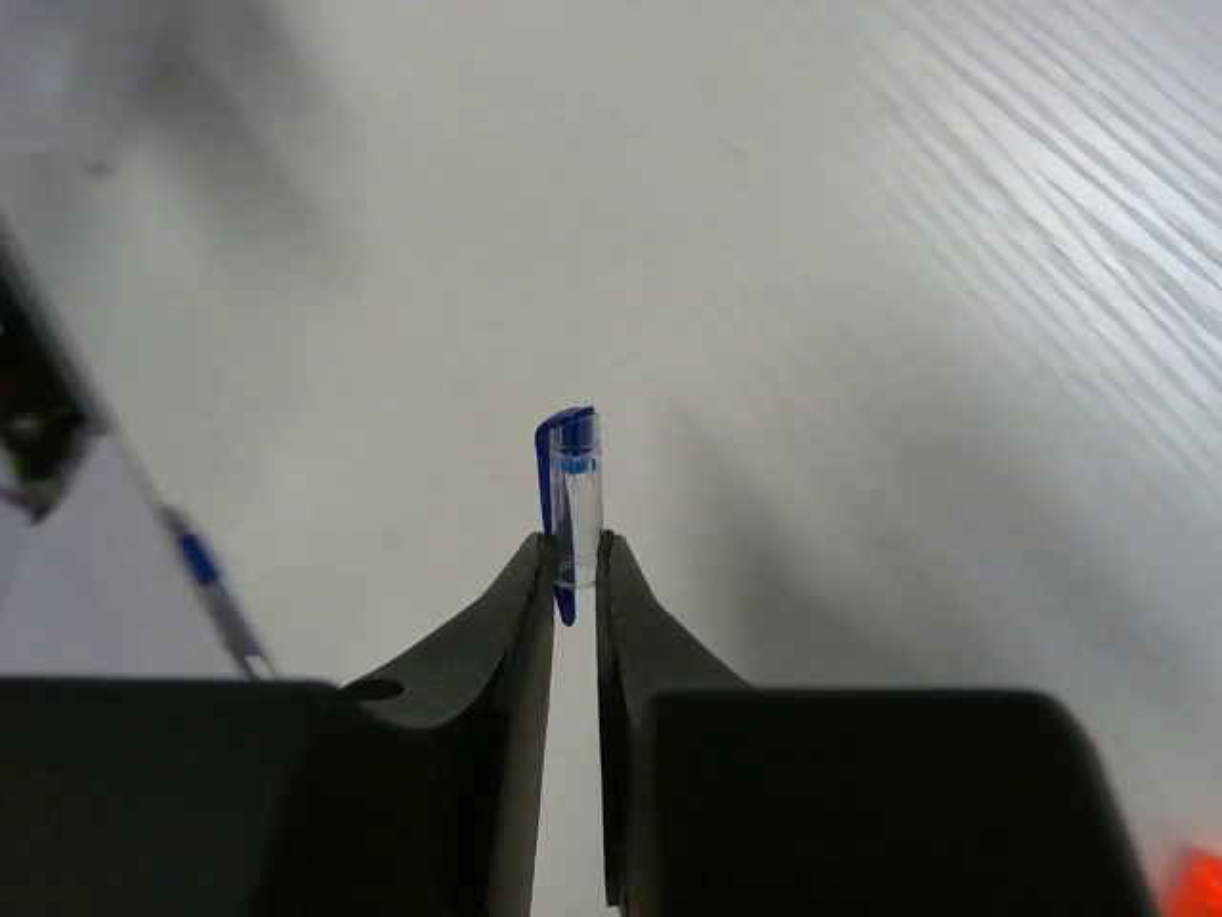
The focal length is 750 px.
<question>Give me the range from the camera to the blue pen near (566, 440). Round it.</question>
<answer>13 centimetres</answer>
